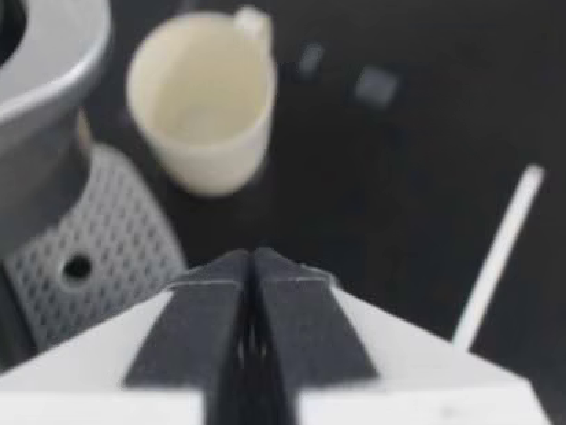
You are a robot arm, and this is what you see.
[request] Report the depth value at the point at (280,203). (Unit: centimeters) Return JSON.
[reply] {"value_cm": 51.4}
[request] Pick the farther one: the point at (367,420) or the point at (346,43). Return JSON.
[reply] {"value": "point at (346,43)"}
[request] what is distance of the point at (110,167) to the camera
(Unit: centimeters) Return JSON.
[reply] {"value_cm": 48.3}
